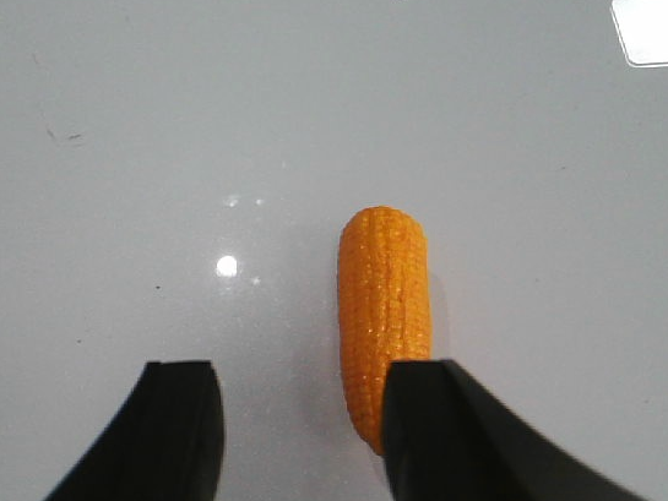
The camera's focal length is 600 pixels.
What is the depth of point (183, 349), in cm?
36.0
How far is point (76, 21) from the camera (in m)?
0.538
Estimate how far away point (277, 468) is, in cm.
31.8
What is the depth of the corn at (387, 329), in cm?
31.0
